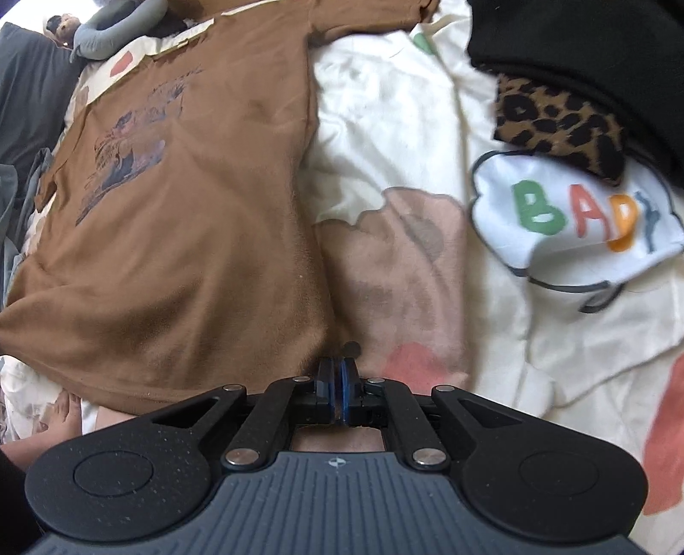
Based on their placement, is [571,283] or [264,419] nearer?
[264,419]

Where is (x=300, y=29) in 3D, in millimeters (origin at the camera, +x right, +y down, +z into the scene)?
(-49, -310, 282)

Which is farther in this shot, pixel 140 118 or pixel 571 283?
pixel 140 118

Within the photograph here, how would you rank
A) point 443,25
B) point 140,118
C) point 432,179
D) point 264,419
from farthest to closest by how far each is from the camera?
point 140,118
point 443,25
point 432,179
point 264,419

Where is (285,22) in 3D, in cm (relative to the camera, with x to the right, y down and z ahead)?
(-7.5, -35.5, 30.8)

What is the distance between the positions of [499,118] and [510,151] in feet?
0.070

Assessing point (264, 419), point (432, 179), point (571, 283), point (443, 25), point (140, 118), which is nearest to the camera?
point (264, 419)

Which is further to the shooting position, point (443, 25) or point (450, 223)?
point (443, 25)

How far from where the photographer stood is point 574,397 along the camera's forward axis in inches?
4.82

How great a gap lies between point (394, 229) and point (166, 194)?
196 millimetres

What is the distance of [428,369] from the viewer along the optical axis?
148mm

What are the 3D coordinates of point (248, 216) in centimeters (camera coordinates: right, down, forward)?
(-6.0, -4.7, 19.7)

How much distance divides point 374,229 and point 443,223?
0.040m

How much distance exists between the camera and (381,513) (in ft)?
0.132

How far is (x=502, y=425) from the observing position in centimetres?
6.5

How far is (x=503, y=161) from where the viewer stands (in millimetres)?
158

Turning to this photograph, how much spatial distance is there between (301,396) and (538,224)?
128 mm

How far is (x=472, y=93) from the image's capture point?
0.599 feet

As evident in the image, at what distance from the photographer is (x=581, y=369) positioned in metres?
0.126

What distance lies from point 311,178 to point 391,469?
18.9 cm

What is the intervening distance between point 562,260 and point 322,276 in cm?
13.0

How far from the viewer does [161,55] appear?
0.431 metres

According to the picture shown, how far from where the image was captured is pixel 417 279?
156 millimetres
